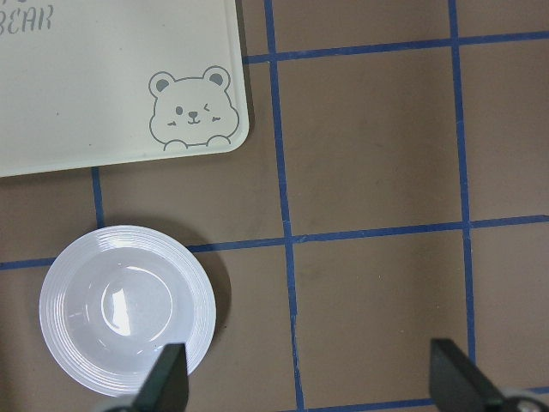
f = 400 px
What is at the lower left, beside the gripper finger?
It is a round white plate.
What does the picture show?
A round white plate and a white tray with a winking bear drawing sit on a brown surface divided by blue lines, with dark gripper fingers at the bottom edge.
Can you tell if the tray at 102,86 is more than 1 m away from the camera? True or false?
false
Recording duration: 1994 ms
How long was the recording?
1994 ms
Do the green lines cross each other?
Yes, but they're blue.
